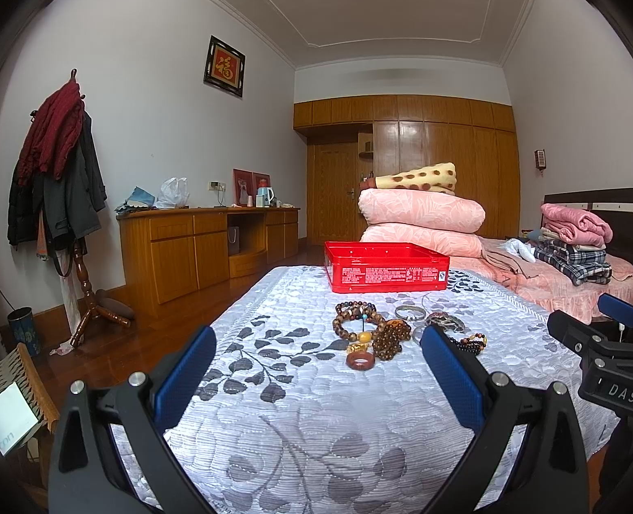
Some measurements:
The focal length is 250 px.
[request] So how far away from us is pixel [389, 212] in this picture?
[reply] around 116.6 centimeters
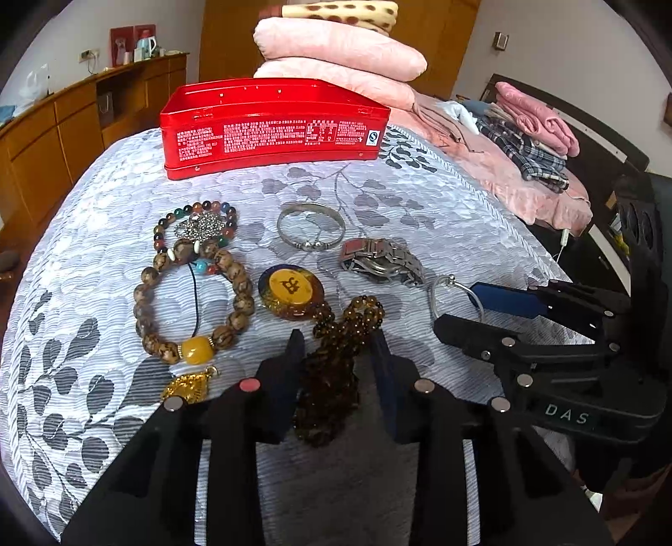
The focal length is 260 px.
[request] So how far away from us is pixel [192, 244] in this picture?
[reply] around 13.3 centimeters
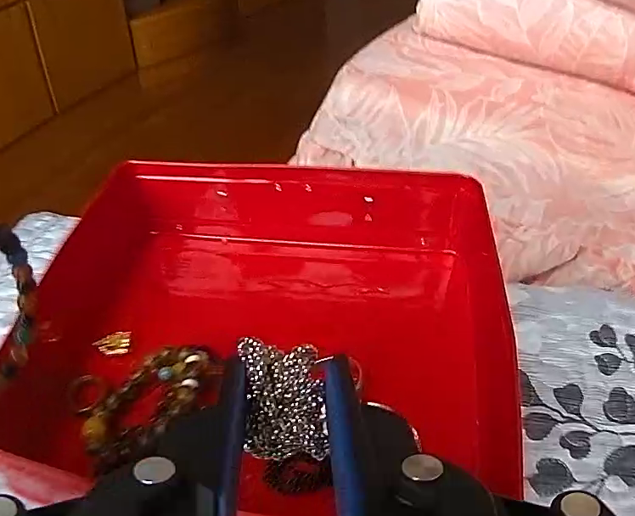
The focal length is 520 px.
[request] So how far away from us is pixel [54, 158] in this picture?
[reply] around 135.5 centimeters
